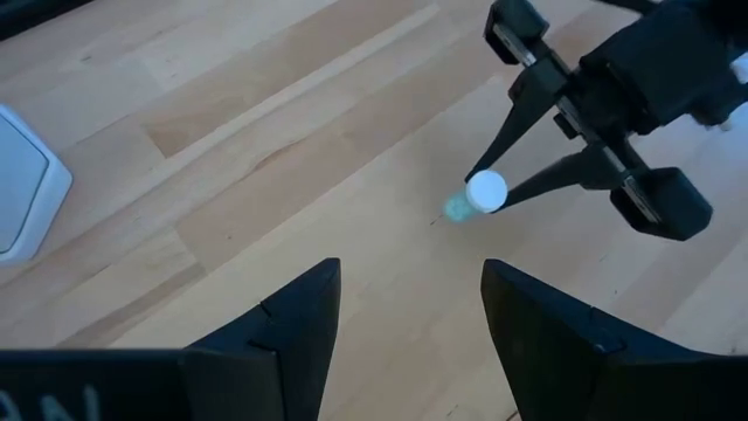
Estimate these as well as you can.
Relative to the end effector, the white cap located at column 486, row 191 falls on the right.
The gripper's remaining advance to be level with the white cap located at column 486, row 191 is 14.6 cm.
